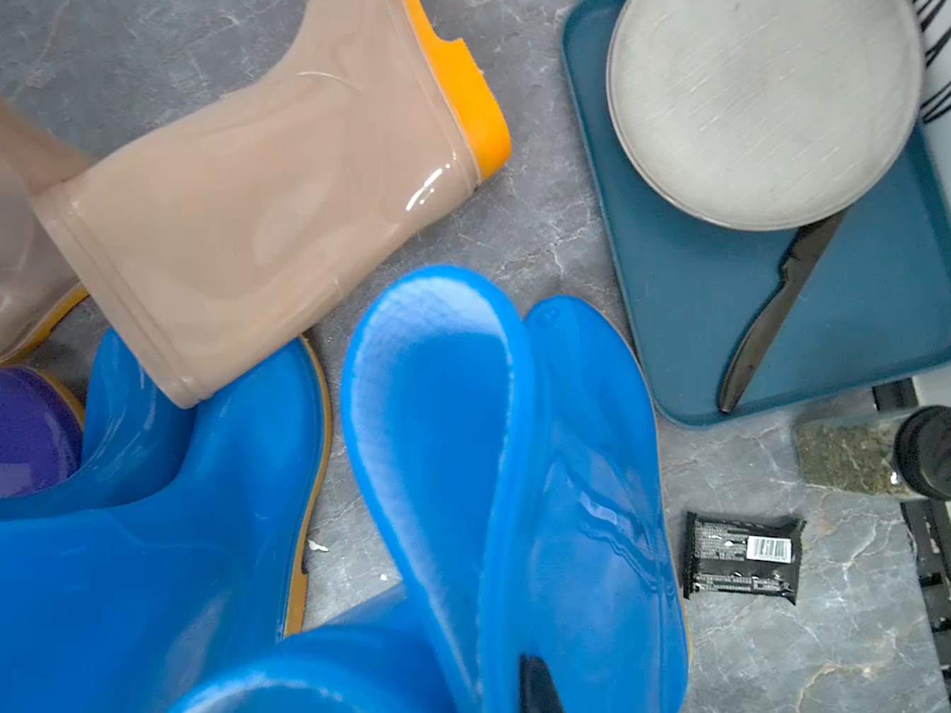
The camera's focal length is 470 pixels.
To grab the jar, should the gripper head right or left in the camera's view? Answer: Right.
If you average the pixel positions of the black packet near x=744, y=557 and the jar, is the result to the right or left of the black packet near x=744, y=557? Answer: Right.
